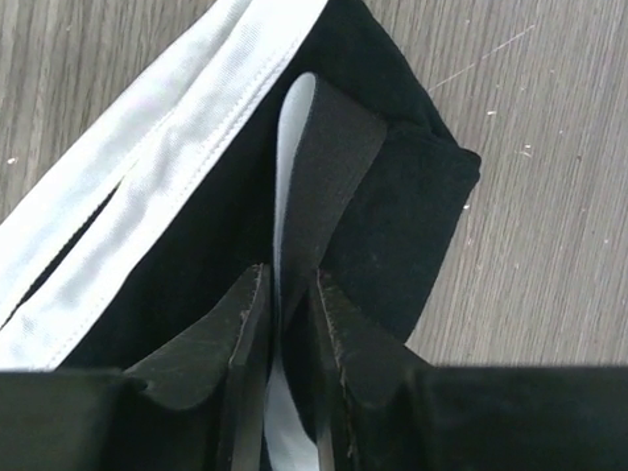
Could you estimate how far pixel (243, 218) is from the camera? About 6.5 in
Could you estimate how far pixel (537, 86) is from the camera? About 8.2 in
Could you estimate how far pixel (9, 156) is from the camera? About 5.6 in
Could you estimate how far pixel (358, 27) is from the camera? About 6.4 in
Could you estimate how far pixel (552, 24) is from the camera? About 8.1 in
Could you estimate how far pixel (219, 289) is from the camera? About 6.6 in
